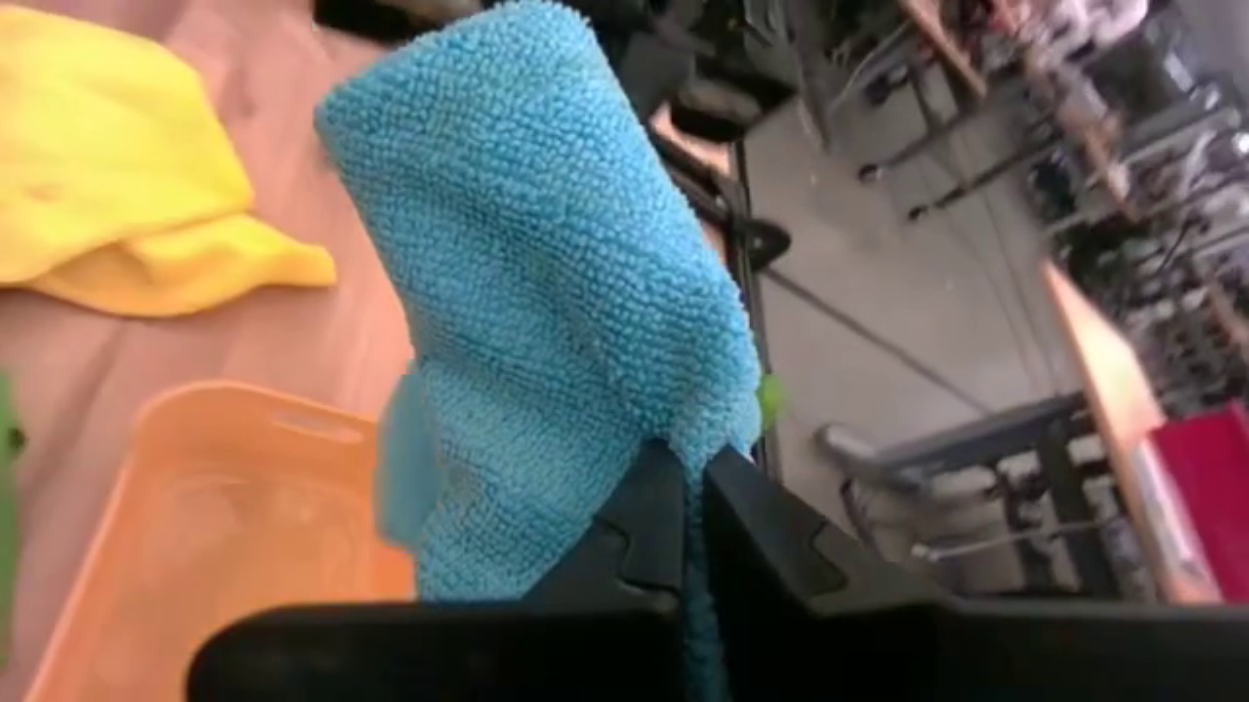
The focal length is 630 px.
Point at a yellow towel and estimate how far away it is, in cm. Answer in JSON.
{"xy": [131, 236], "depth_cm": 31.6}
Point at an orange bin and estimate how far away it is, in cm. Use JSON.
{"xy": [237, 535], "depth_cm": 31.6}
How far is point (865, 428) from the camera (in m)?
2.478
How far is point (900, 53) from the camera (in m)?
3.229
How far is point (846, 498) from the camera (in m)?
2.192
